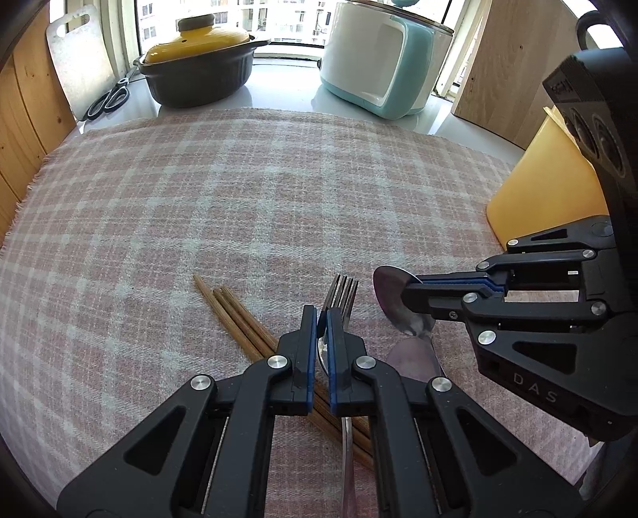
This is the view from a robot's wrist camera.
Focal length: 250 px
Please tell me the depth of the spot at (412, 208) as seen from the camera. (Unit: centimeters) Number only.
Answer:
20.1
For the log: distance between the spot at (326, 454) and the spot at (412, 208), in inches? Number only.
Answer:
7.7
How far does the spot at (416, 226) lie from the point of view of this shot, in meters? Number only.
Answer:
0.192
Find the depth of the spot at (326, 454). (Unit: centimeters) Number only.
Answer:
10.4
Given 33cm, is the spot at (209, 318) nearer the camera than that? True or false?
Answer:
true
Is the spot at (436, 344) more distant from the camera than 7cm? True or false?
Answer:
true
